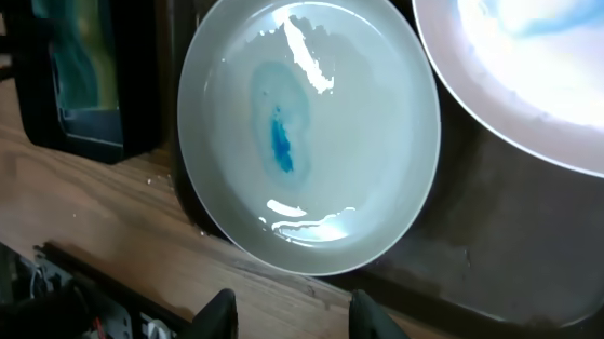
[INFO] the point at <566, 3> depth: 0.15m
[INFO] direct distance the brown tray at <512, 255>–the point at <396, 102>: 0.10m
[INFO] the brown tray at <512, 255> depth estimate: 0.18m
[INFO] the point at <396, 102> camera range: 0.19m
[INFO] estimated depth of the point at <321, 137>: 0.22m
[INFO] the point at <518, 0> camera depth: 0.16m
